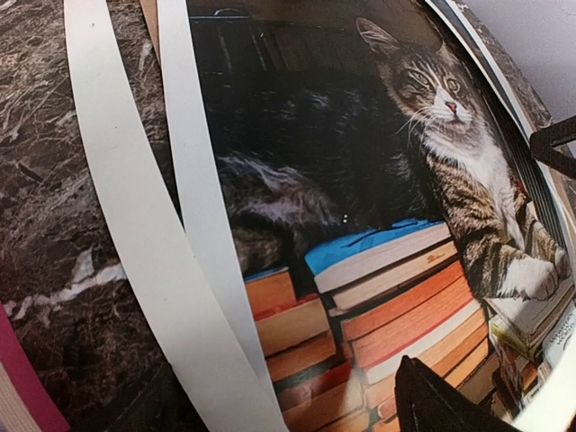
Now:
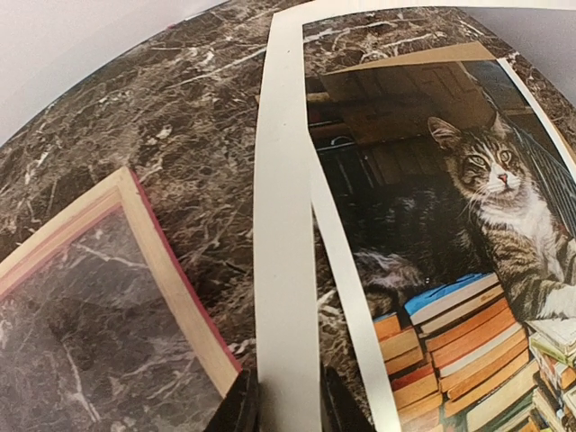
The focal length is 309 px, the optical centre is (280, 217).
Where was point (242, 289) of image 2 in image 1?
[32, 207]
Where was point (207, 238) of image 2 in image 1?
[5, 127]
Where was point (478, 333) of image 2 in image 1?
[424, 312]
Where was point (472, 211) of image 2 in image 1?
[413, 132]
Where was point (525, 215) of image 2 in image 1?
[479, 157]
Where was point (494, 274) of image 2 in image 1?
[445, 226]
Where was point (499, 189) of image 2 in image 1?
[447, 117]
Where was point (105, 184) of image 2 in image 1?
out of view
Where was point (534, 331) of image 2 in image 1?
[494, 313]
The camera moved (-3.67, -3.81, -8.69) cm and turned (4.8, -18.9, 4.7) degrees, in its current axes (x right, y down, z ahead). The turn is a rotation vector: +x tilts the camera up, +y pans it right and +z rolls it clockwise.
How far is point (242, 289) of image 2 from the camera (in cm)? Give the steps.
Same point in image 1: (32, 207)
Lens distortion: too large to triangulate
Depth by eye ~ 21.1 cm
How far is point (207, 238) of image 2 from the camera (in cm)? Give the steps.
Same point in image 1: (5, 127)
Lens distortion: too large to triangulate
Depth by eye ~ 22.5 cm
